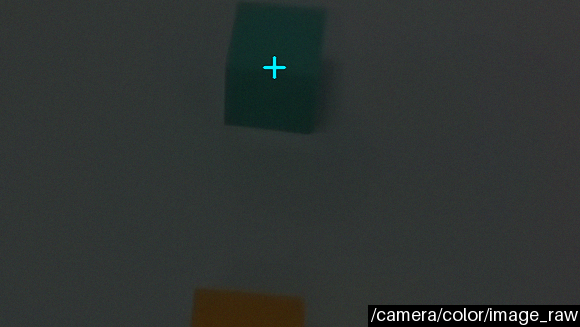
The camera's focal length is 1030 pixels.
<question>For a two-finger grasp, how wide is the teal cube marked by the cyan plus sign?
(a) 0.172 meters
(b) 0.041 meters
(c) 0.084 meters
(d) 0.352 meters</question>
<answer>b</answer>
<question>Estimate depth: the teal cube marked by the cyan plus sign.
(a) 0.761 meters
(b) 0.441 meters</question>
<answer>b</answer>
